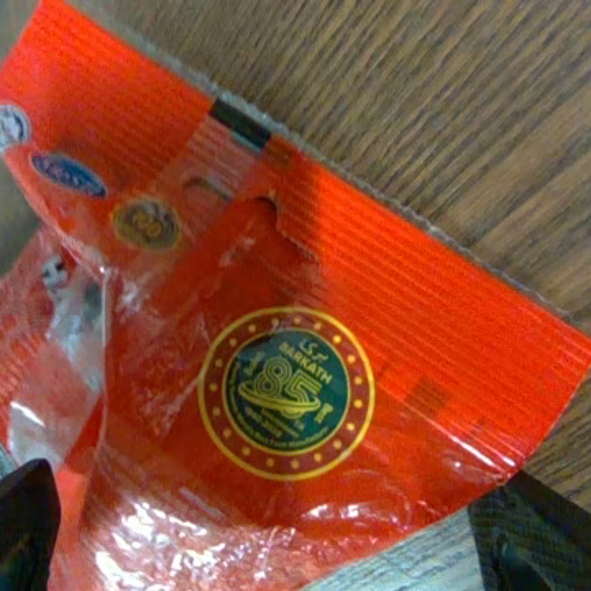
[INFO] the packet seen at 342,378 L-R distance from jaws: Right 0.5 in.
